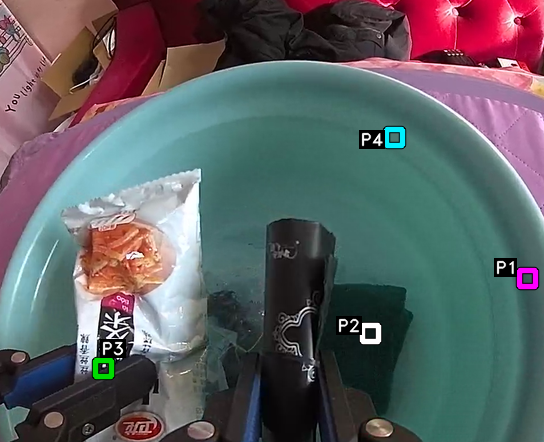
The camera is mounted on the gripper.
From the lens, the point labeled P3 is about 110 millimeters away.
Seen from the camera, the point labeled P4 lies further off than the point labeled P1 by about 56 millimeters.
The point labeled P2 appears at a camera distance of 170 millimeters.
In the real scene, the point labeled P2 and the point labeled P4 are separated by 99 millimeters, point to point.
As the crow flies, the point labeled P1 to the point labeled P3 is 155 millimeters.
